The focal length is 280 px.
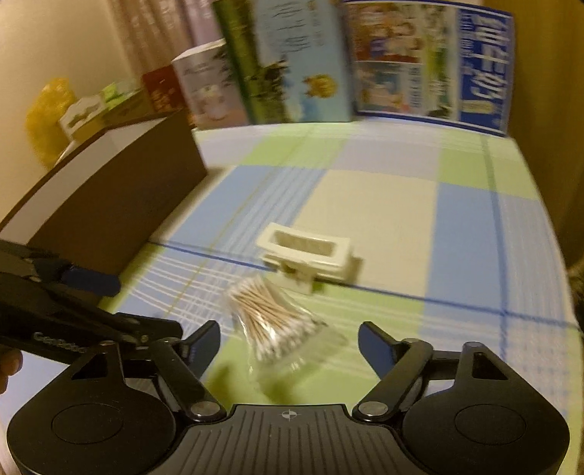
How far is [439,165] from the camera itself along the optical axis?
0.345 meters

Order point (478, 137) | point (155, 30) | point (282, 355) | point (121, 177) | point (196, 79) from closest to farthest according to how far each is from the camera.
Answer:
point (282, 355) < point (121, 177) < point (478, 137) < point (196, 79) < point (155, 30)

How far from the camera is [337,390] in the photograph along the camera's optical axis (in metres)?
0.180

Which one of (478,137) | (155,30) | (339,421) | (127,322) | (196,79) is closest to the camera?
(339,421)

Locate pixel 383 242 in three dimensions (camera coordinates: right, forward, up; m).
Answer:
(0.089, 0.270, -0.004)

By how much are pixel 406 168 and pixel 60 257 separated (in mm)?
426

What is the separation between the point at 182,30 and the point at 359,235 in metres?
1.634

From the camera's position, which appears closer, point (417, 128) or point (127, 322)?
point (127, 322)

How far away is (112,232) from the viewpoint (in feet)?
0.965

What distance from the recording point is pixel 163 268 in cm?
30.5

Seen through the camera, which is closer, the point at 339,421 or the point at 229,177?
the point at 339,421

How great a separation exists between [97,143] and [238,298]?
1.533 ft

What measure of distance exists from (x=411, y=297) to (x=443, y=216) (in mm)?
113

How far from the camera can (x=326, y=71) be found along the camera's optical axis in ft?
1.376

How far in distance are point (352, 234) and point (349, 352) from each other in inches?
4.87

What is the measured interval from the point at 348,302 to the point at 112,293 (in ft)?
0.673

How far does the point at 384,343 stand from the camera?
0.323 ft

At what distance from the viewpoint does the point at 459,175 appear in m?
0.322

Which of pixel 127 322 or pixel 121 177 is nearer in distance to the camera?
pixel 127 322

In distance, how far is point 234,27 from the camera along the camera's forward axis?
0.394 meters

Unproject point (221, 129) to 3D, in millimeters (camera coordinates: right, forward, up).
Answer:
(-150, 576, 235)

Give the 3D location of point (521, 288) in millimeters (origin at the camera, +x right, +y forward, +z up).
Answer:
(210, 197, -42)

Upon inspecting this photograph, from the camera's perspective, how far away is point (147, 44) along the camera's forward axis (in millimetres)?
1400
